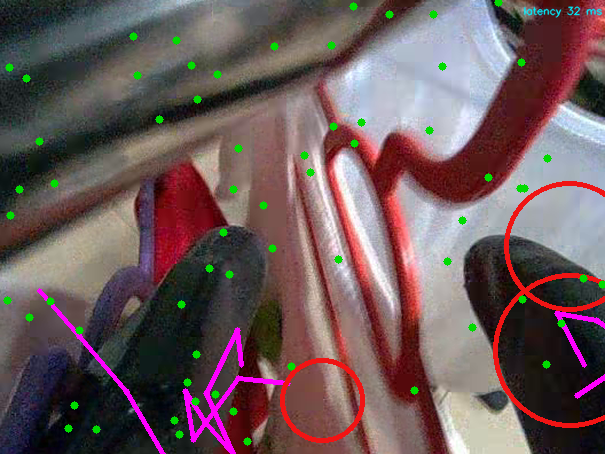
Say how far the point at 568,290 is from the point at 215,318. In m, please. I'd say 0.055 m.
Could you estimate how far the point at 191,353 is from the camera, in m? 0.065 m from the camera.
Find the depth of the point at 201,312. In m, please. Roughly 0.071 m from the viewpoint.
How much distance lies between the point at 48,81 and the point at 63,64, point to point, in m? Looks like 0.003 m.
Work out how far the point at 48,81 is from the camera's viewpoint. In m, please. 0.066 m or so.
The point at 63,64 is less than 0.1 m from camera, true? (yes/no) Yes
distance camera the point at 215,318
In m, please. Close to 0.074 m.
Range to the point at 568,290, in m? I'd estimate 0.070 m.
